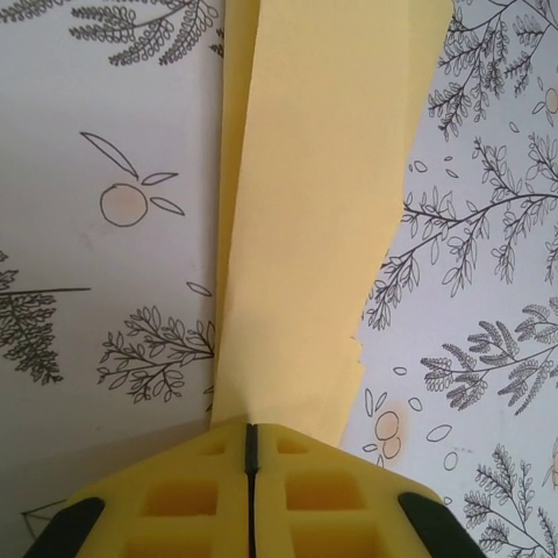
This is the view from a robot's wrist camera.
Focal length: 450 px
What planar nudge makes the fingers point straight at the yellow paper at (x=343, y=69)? 0.021m to the right, 0.070m up
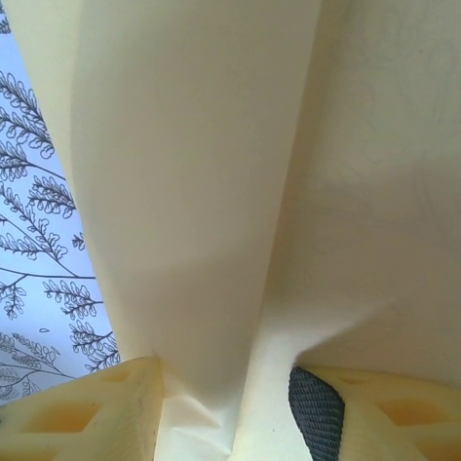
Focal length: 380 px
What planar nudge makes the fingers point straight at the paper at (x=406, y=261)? 0.029m to the right, 0.037m up
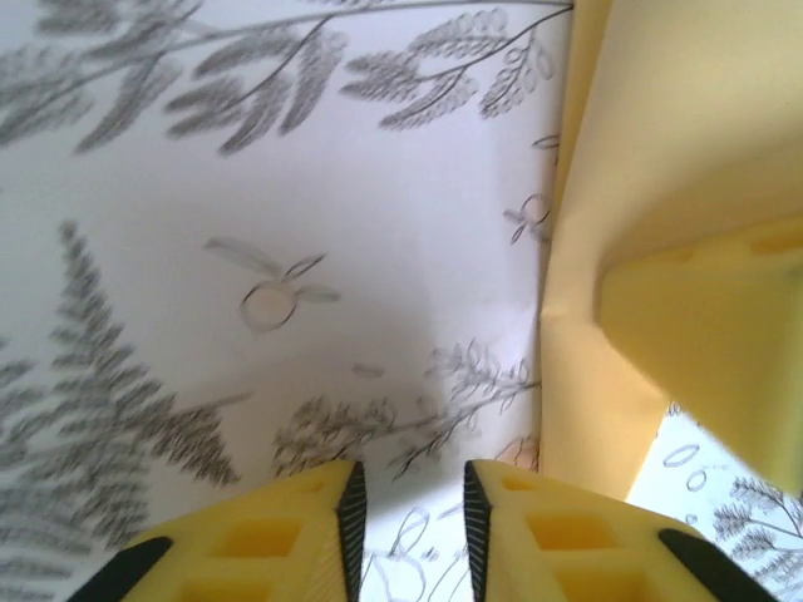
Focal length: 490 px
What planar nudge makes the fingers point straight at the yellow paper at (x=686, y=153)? 0.046m to the right, 0.059m up
